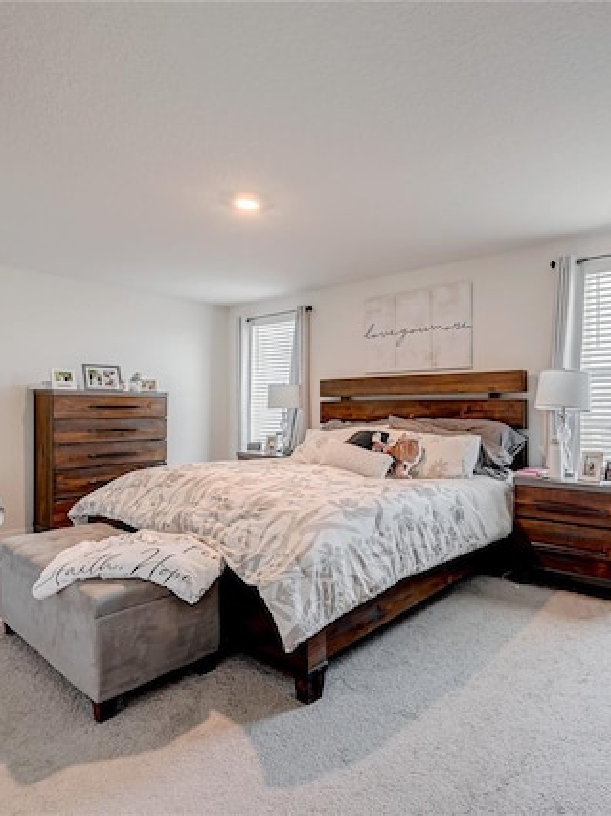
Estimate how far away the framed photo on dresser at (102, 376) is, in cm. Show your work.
Edge pixels: (82, 376), (121, 377)
Real size ≈ 37.5 cm
Apparent size = √((121 - 82)² + (377 - 376)²) = 39 px
Focal length ≈ 510 px
Depth = focal length × real size / apparent size = 510 × 37.5 / 39 = 490.4 cm
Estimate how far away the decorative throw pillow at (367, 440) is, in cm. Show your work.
Edge pixels: (344, 441), (388, 443)
Real size ≈ 31.0 cm
Apparent size = √((388 - 344)² + (443 - 441)²) = 44 px
Depth = focal length × real size / apparent size = 510 × 31.0 / 44 = 359.3 cm
